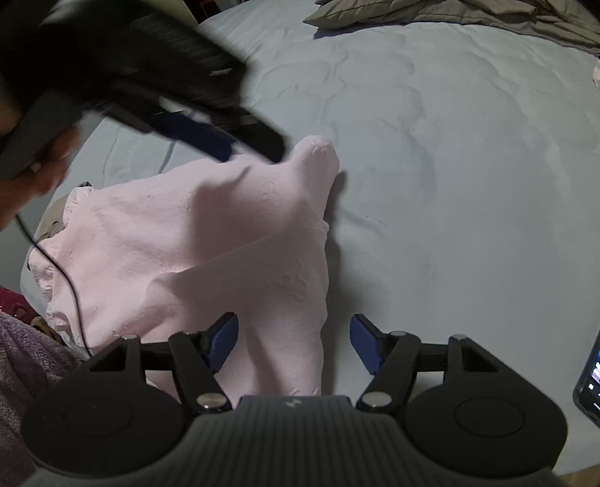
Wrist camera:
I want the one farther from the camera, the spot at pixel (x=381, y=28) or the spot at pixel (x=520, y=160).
the spot at pixel (x=381, y=28)
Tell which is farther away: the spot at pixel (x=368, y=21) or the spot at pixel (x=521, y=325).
the spot at pixel (x=368, y=21)
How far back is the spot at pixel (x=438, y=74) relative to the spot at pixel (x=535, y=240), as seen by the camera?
12.0 cm
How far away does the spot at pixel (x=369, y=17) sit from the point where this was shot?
39.0 cm
